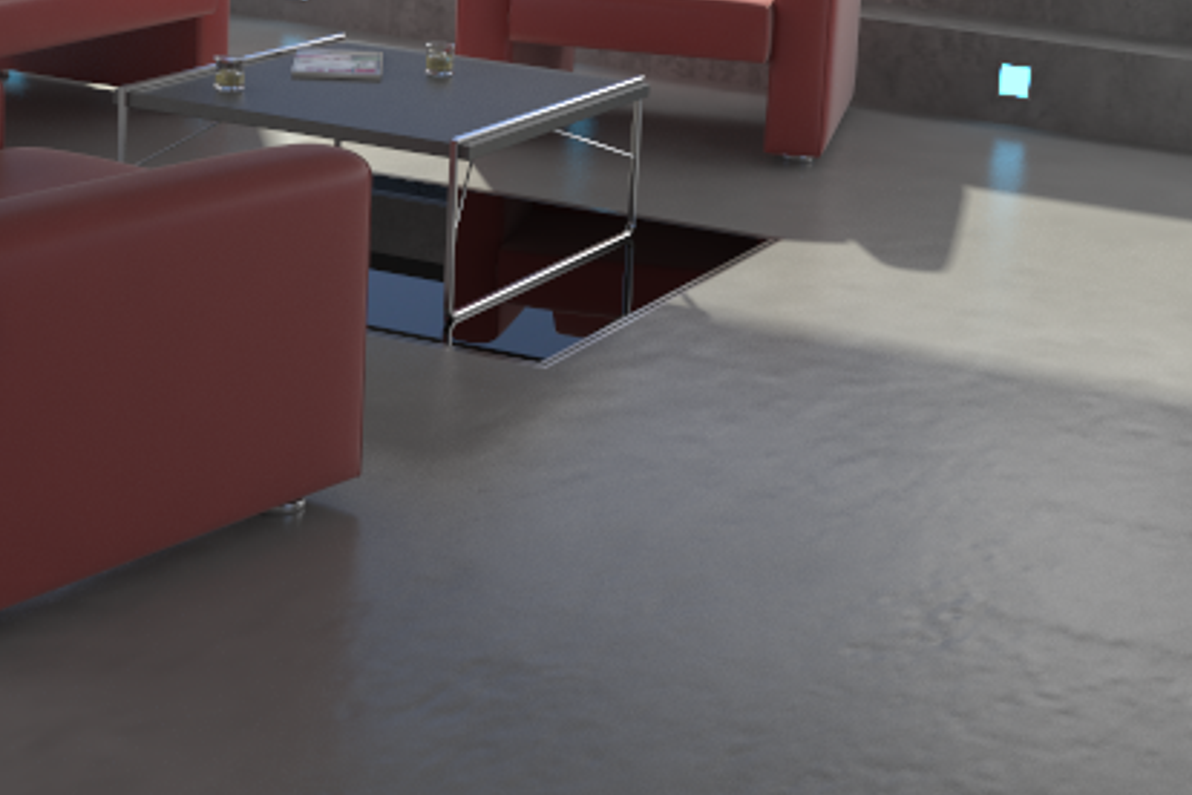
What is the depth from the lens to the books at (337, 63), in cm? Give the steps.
Edge pixels: (293, 61), (382, 64)
Real size across the line of sight ≈ 23.8 cm
Size in the image = √((382 - 293)² + (64 - 61)²) = 89 px
Focal length ≈ 2550 px
Depth = focal length × real size / size in the image = 2550 × 23.8 / 89 = 681.9 cm
